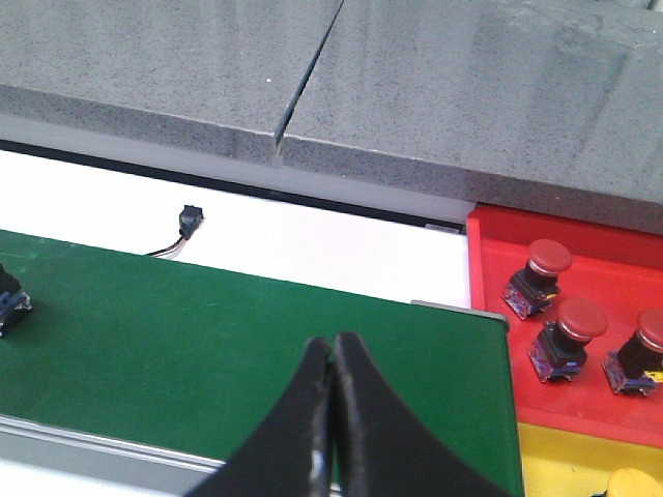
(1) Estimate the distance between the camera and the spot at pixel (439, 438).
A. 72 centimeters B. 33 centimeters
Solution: B. 33 centimeters
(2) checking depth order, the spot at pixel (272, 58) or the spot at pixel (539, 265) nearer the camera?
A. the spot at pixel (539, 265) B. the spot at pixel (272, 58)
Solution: A. the spot at pixel (539, 265)
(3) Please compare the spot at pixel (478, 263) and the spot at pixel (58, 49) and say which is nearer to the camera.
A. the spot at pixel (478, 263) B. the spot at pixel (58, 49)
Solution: A. the spot at pixel (478, 263)
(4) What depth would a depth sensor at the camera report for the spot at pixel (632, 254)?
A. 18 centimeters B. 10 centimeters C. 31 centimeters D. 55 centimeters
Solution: D. 55 centimeters
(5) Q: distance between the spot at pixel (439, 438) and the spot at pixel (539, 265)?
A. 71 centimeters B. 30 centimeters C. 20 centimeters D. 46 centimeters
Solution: C. 20 centimeters
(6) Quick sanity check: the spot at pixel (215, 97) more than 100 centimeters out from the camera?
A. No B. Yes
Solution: A. No
